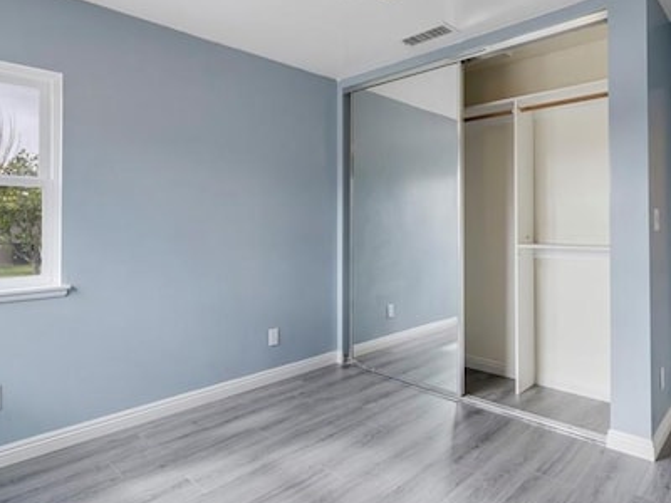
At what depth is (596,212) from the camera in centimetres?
326

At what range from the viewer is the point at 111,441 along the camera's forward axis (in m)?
2.71

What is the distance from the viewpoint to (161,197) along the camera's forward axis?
9.69ft

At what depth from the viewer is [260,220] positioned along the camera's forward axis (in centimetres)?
357

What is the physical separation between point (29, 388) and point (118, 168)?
1308mm

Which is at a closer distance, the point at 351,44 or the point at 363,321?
the point at 351,44

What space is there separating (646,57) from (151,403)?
138 inches

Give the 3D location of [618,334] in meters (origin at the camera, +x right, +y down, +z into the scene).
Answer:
(1.55, 0.44, 2.61)

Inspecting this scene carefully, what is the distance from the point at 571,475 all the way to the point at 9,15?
374cm

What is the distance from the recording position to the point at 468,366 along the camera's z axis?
4.07 metres

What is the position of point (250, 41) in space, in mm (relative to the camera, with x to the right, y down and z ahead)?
(-613, -1523, 3169)

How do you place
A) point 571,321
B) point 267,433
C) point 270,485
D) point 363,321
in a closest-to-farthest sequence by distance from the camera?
point 270,485
point 267,433
point 571,321
point 363,321

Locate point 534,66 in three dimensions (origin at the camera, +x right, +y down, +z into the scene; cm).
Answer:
(154, -145, 349)

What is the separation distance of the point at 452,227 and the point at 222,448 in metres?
2.18

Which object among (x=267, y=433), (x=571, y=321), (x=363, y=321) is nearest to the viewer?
(x=267, y=433)

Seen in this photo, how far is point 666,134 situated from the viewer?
279 cm

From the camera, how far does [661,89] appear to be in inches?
105

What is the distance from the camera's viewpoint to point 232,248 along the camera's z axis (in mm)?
3385

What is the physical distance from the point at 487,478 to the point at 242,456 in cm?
127

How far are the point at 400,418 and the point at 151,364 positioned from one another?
1642mm

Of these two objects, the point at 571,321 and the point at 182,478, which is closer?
the point at 182,478

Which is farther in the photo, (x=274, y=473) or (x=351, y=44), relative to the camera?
(x=351, y=44)

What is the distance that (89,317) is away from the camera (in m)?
2.68
